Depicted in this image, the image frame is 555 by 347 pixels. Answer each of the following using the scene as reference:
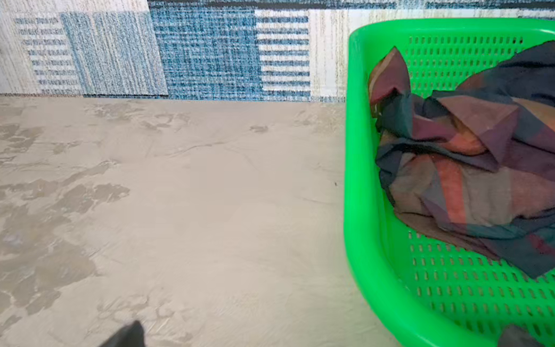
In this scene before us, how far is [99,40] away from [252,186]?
0.336 m

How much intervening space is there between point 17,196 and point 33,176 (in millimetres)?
31

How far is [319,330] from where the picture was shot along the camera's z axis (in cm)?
23.0

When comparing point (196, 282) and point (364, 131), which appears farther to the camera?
point (196, 282)

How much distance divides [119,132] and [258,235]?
0.804 ft

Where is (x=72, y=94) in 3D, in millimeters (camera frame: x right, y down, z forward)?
(-301, -114, 573)

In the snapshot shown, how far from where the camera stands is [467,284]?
23.5cm

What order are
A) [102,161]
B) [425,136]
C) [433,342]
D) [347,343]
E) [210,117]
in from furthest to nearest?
[210,117]
[102,161]
[425,136]
[347,343]
[433,342]

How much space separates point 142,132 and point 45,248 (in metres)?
0.166

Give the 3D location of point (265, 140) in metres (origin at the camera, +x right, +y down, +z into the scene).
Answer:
(-0.011, -0.036, 0.408)

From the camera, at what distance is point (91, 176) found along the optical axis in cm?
38.4

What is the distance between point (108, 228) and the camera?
0.323 meters

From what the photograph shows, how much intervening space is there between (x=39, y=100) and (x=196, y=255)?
0.397 m

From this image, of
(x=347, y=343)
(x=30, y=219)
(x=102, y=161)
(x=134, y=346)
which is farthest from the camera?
(x=102, y=161)

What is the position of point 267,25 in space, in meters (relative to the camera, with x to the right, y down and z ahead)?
(-0.010, -0.182, 0.461)

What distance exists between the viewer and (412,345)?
14.5 centimetres

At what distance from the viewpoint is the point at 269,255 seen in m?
0.281

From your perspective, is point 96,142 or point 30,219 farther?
point 96,142

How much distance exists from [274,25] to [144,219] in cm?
27.6

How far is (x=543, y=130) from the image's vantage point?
0.820ft

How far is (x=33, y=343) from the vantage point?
251 mm

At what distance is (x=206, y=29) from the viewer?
0.480 m

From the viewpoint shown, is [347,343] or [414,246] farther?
[414,246]
